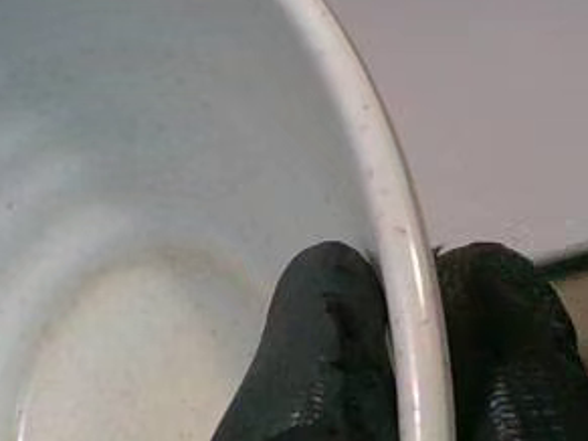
the surface at (332, 136) depth estimate: 3.2 inches
farther object (the surface at (362, 87) | the surface at (77, 245)): the surface at (77, 245)
line length the surface at (43, 276) to the surface at (85, 71): 1.5 inches
straight-line distance the surface at (77, 245) to the surface at (19, 429): 1.3 inches
range to the surface at (19, 429): 5.8 inches
the surface at (85, 71) range from camera: 5.2 inches
the surface at (376, 302) depth from viewpoint: 3.0 inches
